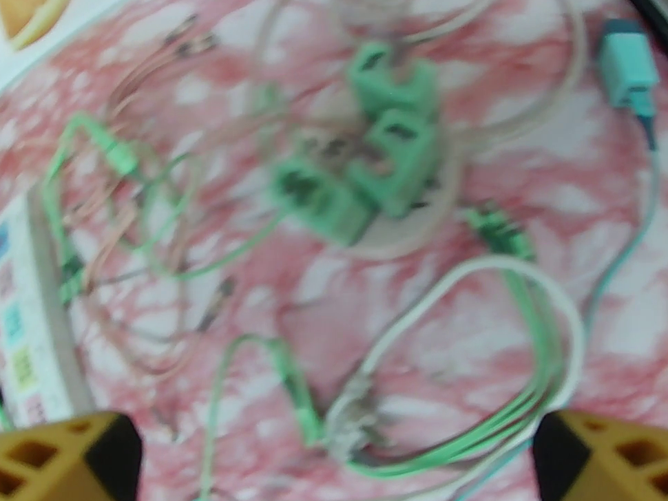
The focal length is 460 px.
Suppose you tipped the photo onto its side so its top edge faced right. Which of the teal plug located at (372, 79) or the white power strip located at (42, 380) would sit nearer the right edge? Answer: the teal plug
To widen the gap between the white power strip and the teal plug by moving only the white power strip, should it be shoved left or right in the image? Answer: left
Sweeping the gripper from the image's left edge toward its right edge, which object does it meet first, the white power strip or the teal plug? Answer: the white power strip
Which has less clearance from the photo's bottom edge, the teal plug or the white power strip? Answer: the white power strip
